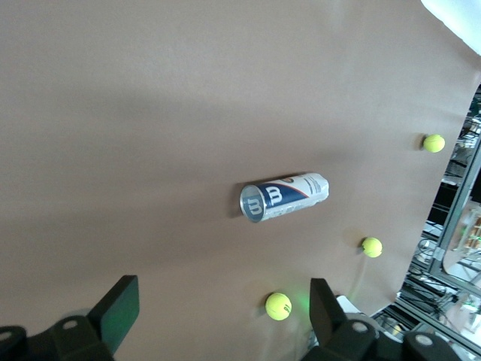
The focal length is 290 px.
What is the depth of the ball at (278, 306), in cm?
75.8
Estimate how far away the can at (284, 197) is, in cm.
58.0
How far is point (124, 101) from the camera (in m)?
0.40
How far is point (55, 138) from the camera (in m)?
0.37
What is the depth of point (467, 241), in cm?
206.1
